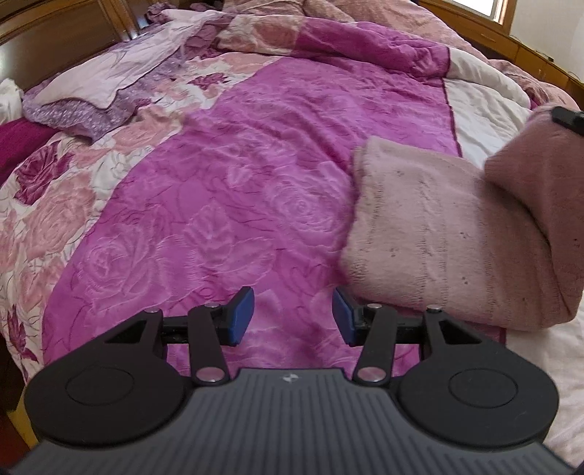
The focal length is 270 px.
(1) What's the distance from my viewpoint to the spot at pixel (323,415)? Report lengths in mm.
Solution: 47 millimetres.
(2) From where this photo was taken, how far away is the spot at pixel (332,35)? Report lengths in mm.
Solution: 523 millimetres.
(3) How far is the spot at pixel (161,46) from me, looking through this camera? Report lengths in mm.
Solution: 475 millimetres.
(4) Which is nearer to us in this shot, the spot at pixel (77,278) or the spot at pixel (520,231)?
Solution: The spot at pixel (77,278).
